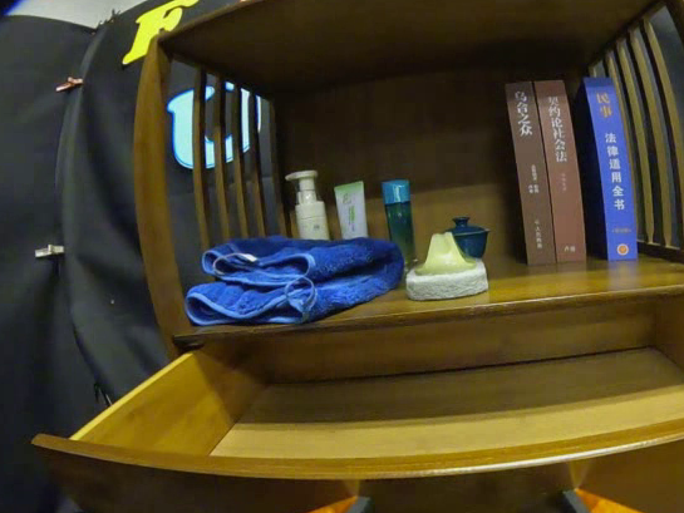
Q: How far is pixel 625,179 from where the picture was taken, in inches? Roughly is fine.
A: 15 in
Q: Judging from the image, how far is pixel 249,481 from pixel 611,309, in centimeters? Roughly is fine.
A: 38 cm
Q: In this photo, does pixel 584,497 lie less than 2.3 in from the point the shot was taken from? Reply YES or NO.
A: NO
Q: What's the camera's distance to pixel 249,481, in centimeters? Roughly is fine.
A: 13 cm
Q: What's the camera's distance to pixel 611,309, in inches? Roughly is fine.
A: 14 in
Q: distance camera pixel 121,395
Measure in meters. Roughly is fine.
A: 1.13 m
